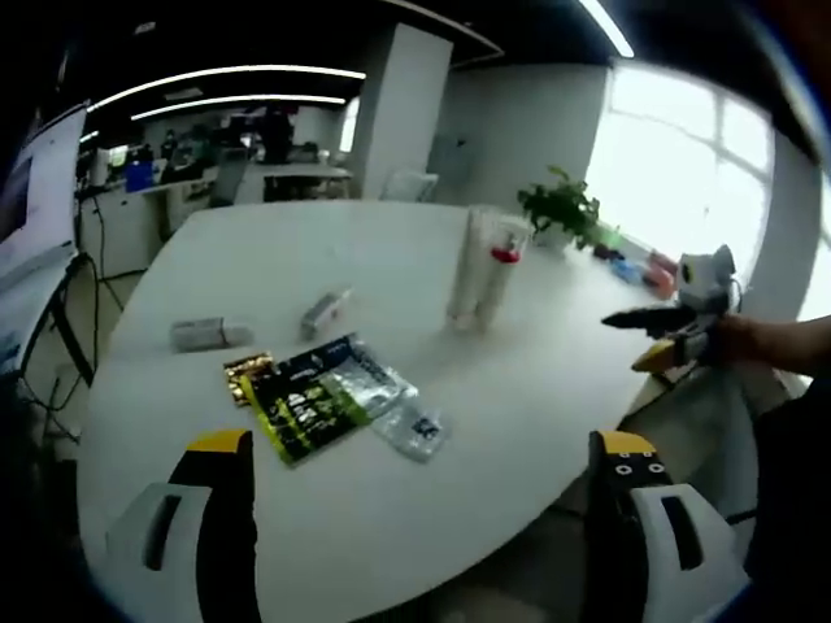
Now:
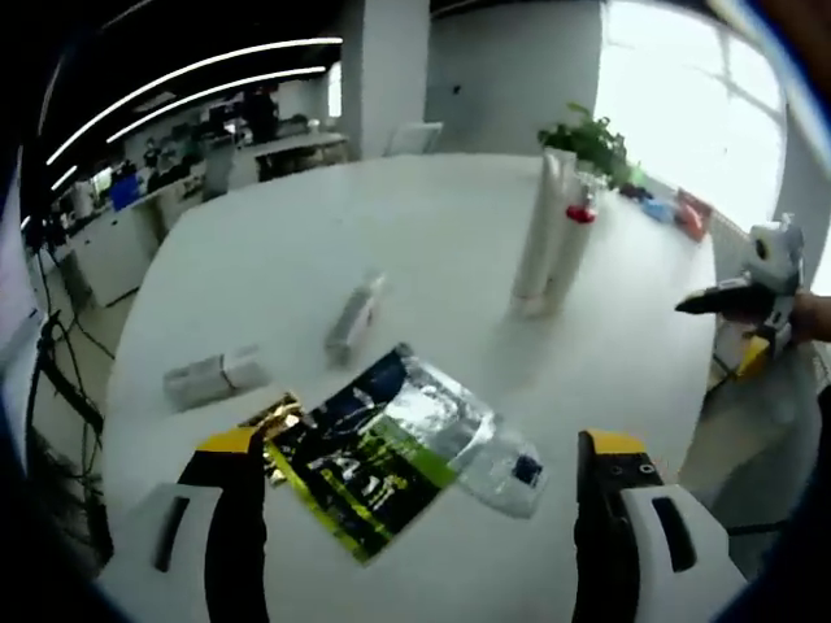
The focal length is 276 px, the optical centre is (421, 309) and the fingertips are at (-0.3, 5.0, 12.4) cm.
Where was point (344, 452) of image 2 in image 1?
[295, 393]
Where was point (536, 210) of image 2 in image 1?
[464, 248]
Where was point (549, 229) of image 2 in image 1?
[475, 264]
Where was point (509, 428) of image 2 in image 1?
[420, 399]
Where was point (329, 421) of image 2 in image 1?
[289, 372]
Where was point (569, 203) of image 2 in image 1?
[494, 245]
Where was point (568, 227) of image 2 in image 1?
[493, 264]
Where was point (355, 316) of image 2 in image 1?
[323, 310]
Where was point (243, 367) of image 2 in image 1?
[237, 329]
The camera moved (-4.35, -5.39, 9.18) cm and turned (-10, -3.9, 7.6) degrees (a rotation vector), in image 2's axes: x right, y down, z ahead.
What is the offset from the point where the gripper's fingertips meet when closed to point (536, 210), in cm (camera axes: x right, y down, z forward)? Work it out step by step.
In image 1: (464, 248)
Lens distortion: too large to triangulate
Estimated depth: about 21.9 cm
Right of the camera: about 10.3 cm
Down from the camera: about -8.8 cm
Offset = (right, down, depth) - fingertips = (10.3, -8.8, 21.9) - (-0.3, 5.0, 12.4) = (10.6, -13.8, 9.5) cm
Between the fingers? no
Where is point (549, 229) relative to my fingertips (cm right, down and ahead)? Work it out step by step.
In image 1: (475, 264)
Lens distortion: too large to triangulate
Estimated depth: about 22.8 cm
Right of the camera: about 11.9 cm
Down from the camera: about -7.5 cm
Offset = (right, down, depth) - fingertips = (11.9, -7.5, 22.8) - (-0.3, 5.0, 12.4) = (12.2, -12.5, 10.4) cm
Between the fingers? no
